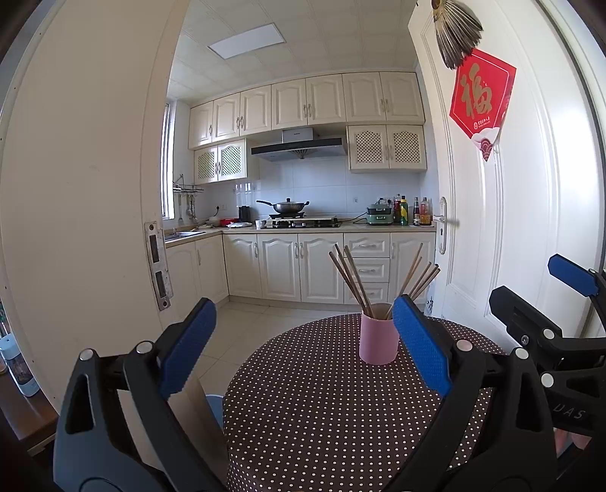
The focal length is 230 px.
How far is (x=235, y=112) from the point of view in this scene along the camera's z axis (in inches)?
87.69

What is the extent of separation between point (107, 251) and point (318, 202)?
2351 millimetres

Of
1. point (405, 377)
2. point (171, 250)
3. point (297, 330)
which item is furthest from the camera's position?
point (171, 250)

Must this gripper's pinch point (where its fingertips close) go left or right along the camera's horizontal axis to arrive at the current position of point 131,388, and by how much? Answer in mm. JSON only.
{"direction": "left", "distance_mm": 54}

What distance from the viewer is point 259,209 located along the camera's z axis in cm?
267.9

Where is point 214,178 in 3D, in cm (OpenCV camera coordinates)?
(-104.2, -65.4, 252.2)

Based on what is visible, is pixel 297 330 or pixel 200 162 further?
pixel 200 162

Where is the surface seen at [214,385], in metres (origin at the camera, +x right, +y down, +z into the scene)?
(-0.527, 0.880, 1.082)

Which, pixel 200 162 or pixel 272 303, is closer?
pixel 272 303

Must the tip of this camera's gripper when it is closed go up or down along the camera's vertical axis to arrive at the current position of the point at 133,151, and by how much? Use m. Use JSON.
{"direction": "up", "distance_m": 0.149}

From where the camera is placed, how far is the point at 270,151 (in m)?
2.12

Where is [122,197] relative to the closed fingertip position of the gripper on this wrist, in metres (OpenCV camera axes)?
(-0.237, -0.083, 0.105)

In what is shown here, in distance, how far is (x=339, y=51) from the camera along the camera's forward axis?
1540 mm

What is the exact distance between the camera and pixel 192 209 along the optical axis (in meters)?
2.56

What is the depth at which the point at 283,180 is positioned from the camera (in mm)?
2566

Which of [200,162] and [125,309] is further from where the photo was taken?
[200,162]

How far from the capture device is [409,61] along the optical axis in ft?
5.12

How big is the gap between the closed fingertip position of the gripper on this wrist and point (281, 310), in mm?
2127

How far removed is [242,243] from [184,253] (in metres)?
0.62

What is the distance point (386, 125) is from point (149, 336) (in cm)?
230.7

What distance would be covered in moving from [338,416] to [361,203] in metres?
2.27

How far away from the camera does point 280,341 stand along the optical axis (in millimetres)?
500

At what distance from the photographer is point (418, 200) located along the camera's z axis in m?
1.96

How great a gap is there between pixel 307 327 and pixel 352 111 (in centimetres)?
199.4

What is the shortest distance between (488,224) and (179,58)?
2.33 meters

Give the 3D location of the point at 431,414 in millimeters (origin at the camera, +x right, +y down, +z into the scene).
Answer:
(192, 274, 236)

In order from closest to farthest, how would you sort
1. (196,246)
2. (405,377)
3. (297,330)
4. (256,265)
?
(405,377), (297,330), (196,246), (256,265)
